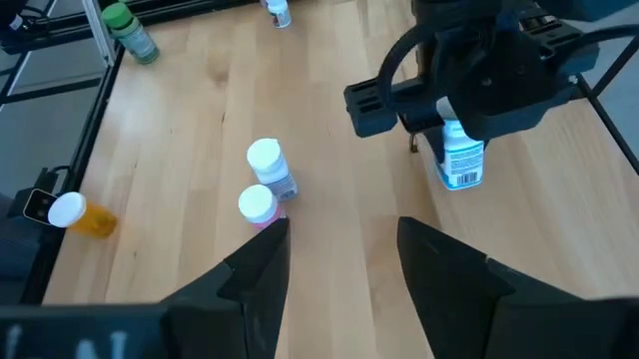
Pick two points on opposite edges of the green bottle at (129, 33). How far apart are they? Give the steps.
Real span: about 4.8 cm
Endpoints: (120, 41), (141, 24)
Span in the image = sqrt((141 - 120)^2 + (41 - 24)^2) = 27 px
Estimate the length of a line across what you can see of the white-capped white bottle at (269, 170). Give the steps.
Real span: about 3.7 cm
Endpoints: (257, 177), (287, 163)
Span in the image = sqrt((287 - 257)^2 + (177 - 163)^2) = 33 px
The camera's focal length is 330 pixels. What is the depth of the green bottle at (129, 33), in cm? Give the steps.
Depth = focal length * real span / span in the image = 330 * 4.8 / 27 = 58.7 cm
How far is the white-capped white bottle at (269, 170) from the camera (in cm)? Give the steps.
Depth = focal length * real span / span in the image = 330 * 3.7 / 33 = 37.0 cm
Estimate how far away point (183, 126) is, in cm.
52.0
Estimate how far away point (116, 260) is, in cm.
42.2
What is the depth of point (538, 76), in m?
0.18
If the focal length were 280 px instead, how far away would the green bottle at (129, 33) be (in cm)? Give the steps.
Depth = focal length * real span / span in the image = 280 * 4.8 / 27 = 49.8 cm
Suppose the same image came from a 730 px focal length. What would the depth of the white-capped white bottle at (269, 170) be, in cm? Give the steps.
Depth = focal length * real span / span in the image = 730 * 3.7 / 33 = 81.8 cm
